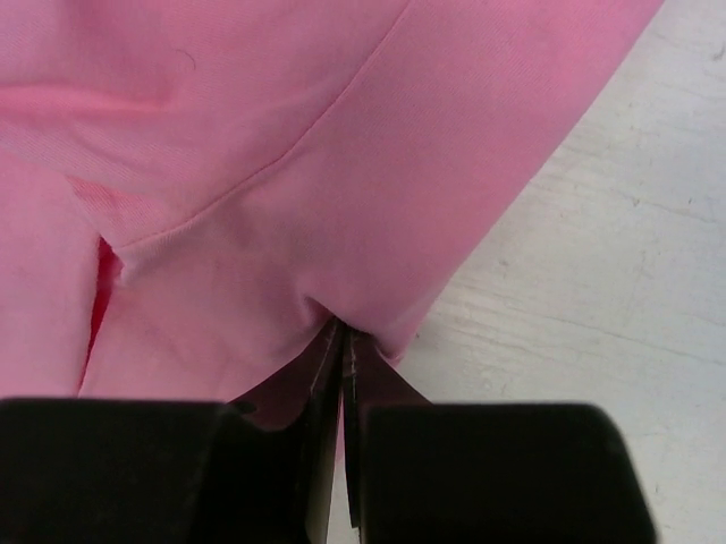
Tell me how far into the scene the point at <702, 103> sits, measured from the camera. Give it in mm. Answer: around 123 mm
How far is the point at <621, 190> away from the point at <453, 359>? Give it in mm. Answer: around 75 mm
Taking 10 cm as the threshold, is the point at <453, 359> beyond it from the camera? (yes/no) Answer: yes
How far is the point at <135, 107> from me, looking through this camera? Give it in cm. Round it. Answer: around 13 cm
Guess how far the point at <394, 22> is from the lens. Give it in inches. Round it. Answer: around 5 in
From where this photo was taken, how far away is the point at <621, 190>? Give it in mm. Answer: around 133 mm
